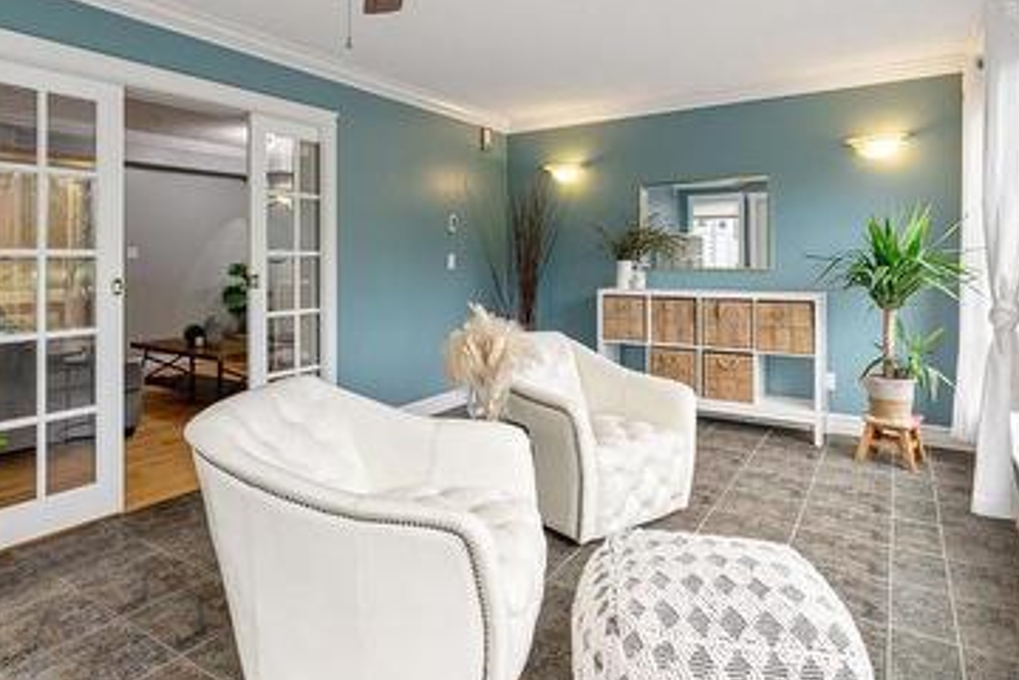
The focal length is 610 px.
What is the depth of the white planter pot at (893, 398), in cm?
329.9
